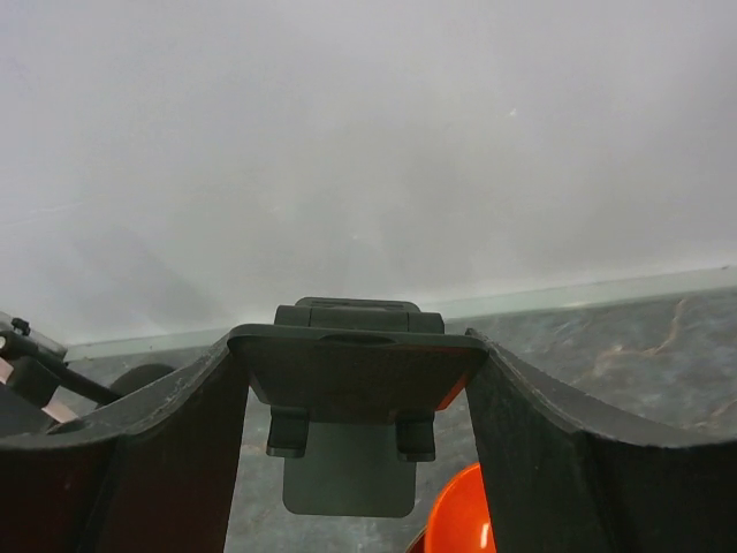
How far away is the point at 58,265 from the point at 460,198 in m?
0.41

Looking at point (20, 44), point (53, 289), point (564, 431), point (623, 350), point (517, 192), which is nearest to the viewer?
point (564, 431)

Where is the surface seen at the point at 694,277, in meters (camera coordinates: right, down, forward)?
(0.299, 0.000, 0.405)

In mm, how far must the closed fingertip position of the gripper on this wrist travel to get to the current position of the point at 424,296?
329

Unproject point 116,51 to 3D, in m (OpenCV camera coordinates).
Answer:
(-0.157, -0.142, 0.280)

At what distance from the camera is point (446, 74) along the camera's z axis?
28.4 centimetres

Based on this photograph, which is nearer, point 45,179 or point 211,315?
point 45,179

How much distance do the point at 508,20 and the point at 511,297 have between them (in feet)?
0.86

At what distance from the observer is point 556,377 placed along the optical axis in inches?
15.16

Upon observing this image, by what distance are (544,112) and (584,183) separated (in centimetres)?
7.8

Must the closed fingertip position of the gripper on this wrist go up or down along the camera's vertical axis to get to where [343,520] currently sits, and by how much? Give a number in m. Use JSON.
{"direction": "down", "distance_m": 0.177}

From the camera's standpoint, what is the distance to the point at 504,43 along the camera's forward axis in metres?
0.27

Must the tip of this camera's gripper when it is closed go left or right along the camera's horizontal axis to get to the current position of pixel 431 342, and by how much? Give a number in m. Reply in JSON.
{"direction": "right", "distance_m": 0.019}

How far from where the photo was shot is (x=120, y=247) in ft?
1.42

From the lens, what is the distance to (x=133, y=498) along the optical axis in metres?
0.07

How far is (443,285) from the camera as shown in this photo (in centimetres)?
45.6

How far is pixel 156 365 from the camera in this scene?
0.49 meters

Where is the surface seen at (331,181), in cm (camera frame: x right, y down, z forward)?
(-2.8, -7.6, 35.8)

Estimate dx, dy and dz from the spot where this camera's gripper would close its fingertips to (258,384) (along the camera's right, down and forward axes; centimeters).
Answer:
(-3.3, 1.3, -0.5)

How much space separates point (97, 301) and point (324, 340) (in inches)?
19.47

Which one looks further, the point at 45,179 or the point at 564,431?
the point at 45,179

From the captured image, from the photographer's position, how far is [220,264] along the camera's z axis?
0.45 m

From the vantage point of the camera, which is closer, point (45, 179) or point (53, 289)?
point (45, 179)

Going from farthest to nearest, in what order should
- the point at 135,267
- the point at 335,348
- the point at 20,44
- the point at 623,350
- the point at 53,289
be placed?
the point at 53,289 → the point at 135,267 → the point at 623,350 → the point at 20,44 → the point at 335,348

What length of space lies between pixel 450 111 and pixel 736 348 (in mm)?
300

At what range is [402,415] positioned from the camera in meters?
0.18

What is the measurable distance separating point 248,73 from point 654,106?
26.7 cm
